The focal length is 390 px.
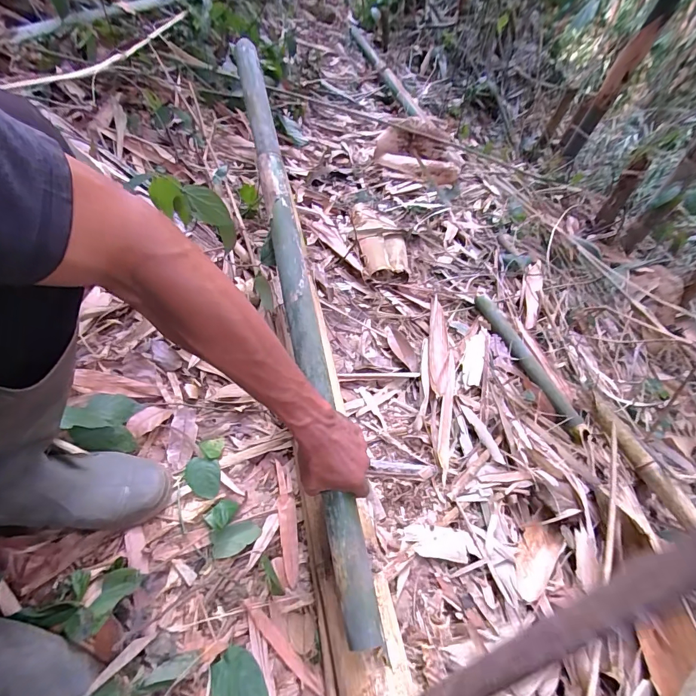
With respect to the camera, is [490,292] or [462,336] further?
[490,292]

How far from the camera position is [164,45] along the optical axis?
108.5cm

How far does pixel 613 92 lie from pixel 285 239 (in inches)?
63.00

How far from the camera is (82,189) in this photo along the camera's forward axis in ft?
0.727

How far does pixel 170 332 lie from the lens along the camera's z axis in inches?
12.08

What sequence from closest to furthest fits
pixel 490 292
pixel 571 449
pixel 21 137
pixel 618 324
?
pixel 21 137 < pixel 571 449 < pixel 490 292 < pixel 618 324

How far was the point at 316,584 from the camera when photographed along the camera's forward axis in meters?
0.488

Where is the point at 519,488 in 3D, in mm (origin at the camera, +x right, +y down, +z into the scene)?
(289, 236, 661)

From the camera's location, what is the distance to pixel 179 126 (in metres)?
1.023

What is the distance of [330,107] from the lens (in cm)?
151.3

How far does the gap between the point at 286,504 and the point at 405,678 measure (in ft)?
0.792

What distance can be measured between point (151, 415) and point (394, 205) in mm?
918

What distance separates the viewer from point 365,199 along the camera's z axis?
122.1cm

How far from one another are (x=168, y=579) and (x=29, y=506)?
0.587 feet

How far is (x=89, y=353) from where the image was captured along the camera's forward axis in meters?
0.632

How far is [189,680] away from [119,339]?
493 millimetres

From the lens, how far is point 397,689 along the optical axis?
409mm

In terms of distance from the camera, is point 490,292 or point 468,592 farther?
point 490,292

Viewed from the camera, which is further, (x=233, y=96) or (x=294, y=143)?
(x=294, y=143)

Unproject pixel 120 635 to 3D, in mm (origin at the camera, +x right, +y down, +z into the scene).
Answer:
(-256, 324, 441)

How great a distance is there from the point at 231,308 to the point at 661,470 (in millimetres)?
694

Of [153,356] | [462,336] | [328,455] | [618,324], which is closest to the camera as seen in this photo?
[328,455]

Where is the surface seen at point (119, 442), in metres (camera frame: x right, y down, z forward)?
(-0.324, 0.134, 0.557)
